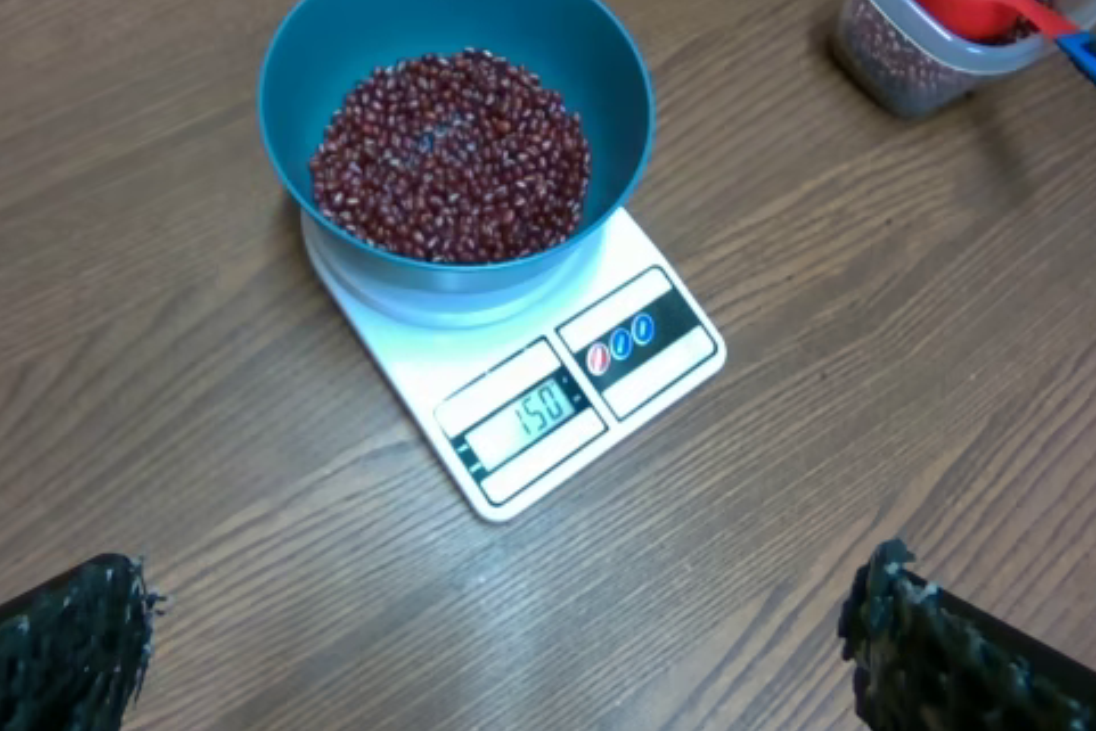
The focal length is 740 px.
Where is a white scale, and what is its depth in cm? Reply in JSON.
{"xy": [534, 370], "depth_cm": 35.6}
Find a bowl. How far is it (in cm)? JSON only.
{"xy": [422, 1], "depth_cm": 35.6}
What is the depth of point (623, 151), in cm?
33.7
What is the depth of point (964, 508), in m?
0.37
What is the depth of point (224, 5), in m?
0.44
